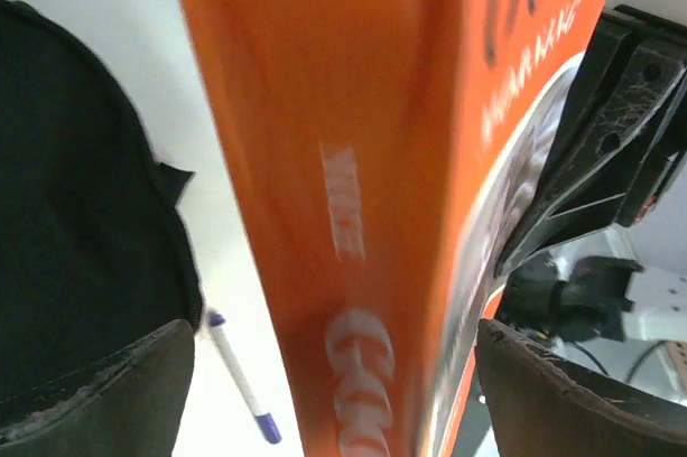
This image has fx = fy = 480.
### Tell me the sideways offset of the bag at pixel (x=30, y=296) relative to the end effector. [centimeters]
Estimate: 16 centimeters to the left.

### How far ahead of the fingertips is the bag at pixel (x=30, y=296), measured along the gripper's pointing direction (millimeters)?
Close to 65 millimeters.

